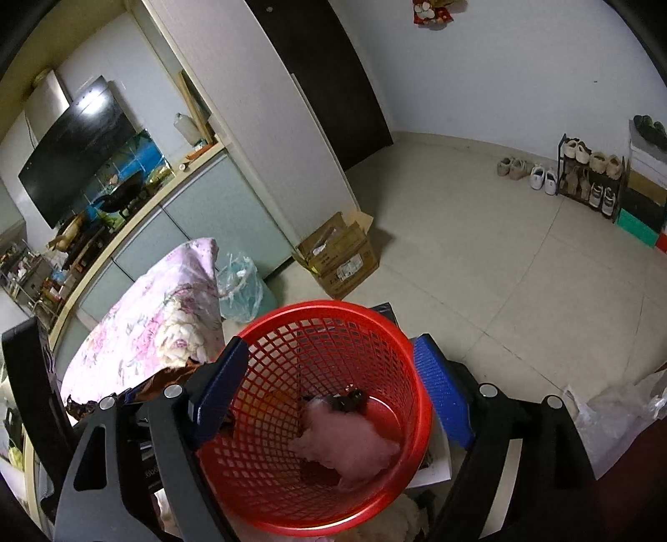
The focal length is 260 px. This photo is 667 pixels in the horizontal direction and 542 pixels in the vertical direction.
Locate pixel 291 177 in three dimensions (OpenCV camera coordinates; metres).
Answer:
(-0.153, -0.371, 0.929)

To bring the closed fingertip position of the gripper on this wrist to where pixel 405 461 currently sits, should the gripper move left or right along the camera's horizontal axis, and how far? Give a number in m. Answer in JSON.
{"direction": "right", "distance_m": 0.044}

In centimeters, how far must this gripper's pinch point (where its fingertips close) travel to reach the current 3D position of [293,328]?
13.0

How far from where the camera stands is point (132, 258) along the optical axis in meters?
0.93

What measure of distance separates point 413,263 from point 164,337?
3.278 feet

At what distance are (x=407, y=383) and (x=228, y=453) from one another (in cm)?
17.6

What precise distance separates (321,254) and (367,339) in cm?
80.6

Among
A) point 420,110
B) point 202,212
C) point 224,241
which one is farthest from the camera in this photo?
point 420,110

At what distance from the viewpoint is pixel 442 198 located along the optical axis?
4.231 ft

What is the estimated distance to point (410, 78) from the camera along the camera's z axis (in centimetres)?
140.9

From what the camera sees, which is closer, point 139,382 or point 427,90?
point 139,382

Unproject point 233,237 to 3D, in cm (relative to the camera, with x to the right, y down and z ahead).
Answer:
(-47.6, -18.1, 118.3)

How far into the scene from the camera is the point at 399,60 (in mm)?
1329

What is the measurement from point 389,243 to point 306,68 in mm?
1446

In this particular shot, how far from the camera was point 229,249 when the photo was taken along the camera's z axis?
119.8 centimetres

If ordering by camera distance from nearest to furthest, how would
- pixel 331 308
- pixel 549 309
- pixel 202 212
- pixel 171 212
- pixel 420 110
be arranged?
pixel 331 308 → pixel 549 309 → pixel 171 212 → pixel 202 212 → pixel 420 110

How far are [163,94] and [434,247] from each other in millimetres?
1781

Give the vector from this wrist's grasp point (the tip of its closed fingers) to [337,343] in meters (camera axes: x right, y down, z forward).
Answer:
(0.006, 0.034, 0.127)

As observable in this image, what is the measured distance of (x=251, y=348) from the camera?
245mm

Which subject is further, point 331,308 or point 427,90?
point 427,90

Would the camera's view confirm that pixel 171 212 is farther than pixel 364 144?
No

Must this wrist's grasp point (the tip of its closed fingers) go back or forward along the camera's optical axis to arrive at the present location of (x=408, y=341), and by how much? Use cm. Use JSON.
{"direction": "forward", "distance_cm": 4.9}

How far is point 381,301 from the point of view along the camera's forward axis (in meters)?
1.03

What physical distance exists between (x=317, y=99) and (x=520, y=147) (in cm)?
146.8

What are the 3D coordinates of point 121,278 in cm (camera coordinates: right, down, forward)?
(-100.6, 2.2, 92.8)

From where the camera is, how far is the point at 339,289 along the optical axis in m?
1.10

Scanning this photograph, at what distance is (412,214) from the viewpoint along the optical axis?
1303 mm
